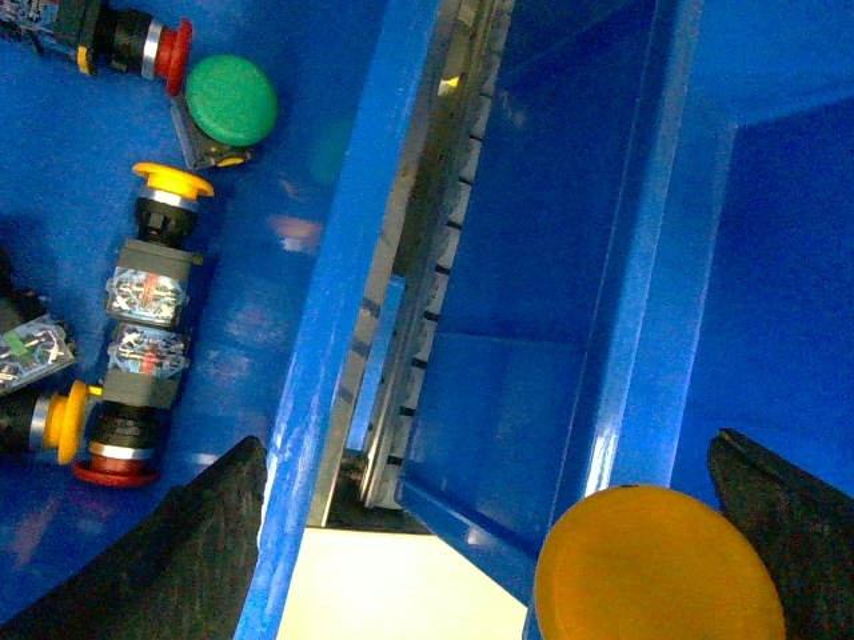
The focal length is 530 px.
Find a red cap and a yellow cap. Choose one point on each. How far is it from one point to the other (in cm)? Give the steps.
Red cap: at (174, 52), depth ≈ 23.9 cm
Yellow cap: at (642, 563), depth ≈ 8.1 cm
Difference in the image plane ≈ 21.8 cm
Depth difference = 23.9 - 8.1 = 15.8 cm
Straight-line distance = sqrt(difference in the image plane^2 + depth difference^2) = sqrt(21.8^2 + 15.8^2) = 26.9 cm
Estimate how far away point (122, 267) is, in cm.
23.6
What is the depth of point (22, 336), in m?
0.222
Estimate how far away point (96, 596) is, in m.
0.062
